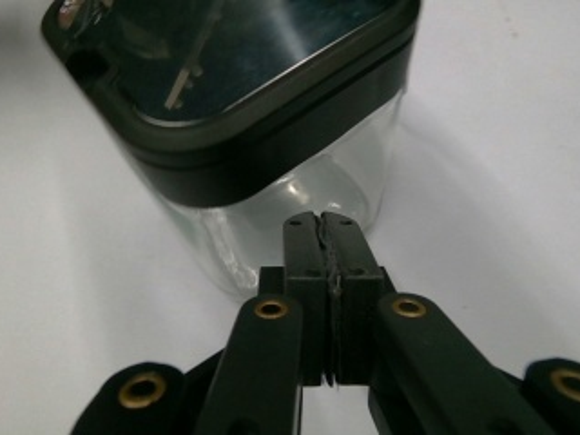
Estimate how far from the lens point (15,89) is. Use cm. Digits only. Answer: 21.9
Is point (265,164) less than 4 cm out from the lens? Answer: no
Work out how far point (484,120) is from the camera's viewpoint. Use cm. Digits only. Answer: 17.8
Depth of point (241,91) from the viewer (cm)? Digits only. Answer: 8.3
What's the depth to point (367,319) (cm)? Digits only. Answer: 7.4
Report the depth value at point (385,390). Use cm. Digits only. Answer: 6.9
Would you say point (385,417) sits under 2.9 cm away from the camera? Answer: no
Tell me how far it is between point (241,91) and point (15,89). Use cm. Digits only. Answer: 20.4
